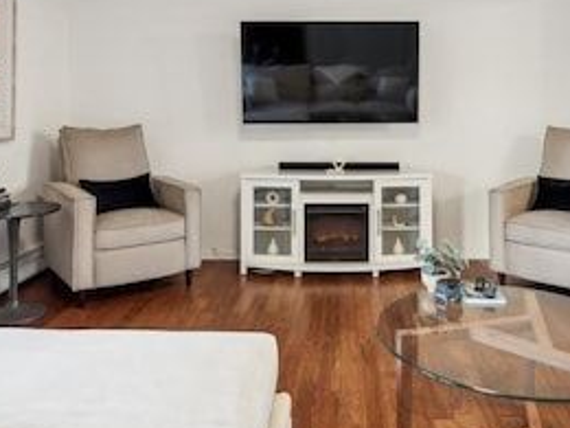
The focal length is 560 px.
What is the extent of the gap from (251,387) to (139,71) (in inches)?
126

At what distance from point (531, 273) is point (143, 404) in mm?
2639

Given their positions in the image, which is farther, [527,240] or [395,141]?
[395,141]

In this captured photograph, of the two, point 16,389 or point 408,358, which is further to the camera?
point 408,358

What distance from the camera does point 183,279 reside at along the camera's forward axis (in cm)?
386

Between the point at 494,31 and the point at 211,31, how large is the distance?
2.11 metres

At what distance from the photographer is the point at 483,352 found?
5.89 feet

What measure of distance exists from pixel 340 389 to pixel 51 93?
291 cm

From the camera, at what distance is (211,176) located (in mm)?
4221

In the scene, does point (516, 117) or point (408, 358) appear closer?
point (408, 358)

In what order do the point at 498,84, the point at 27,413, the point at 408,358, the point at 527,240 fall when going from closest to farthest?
the point at 27,413
the point at 408,358
the point at 527,240
the point at 498,84

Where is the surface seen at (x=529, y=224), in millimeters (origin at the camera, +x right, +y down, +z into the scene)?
(1467, 47, 3288)

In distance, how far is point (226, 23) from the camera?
13.1 feet

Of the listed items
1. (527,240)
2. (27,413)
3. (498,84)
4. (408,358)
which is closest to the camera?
(27,413)

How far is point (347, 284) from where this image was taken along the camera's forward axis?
3732 millimetres

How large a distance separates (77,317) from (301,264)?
138 cm

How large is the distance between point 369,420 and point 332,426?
0.46 feet

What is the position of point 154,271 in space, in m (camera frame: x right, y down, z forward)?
(-0.76, 0.31, 3.52)

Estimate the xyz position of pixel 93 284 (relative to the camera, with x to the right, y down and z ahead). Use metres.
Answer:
(-1.07, 0.36, 3.37)

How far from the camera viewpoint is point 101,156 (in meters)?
3.75

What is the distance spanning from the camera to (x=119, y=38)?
13.4ft

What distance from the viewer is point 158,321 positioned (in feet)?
10.4

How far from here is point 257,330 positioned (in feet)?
9.81
